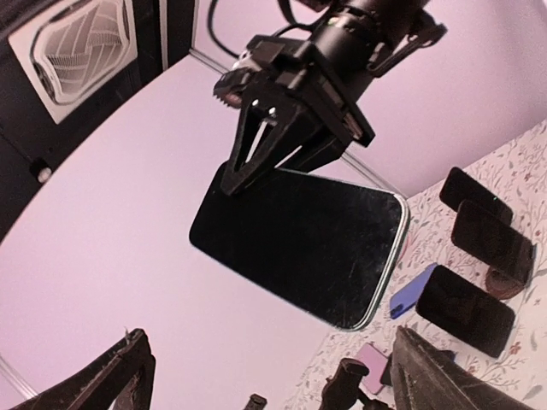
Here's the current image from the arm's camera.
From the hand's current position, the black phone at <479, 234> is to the right.
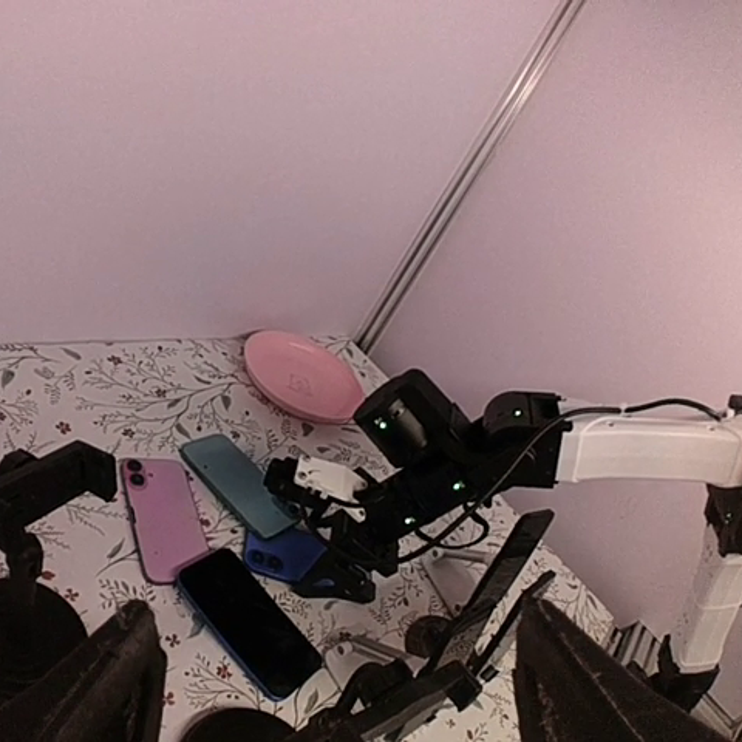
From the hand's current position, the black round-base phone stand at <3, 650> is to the left.
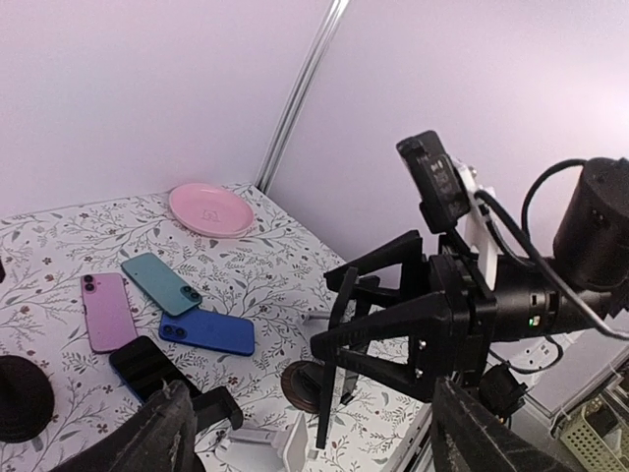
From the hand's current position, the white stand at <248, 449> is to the left.
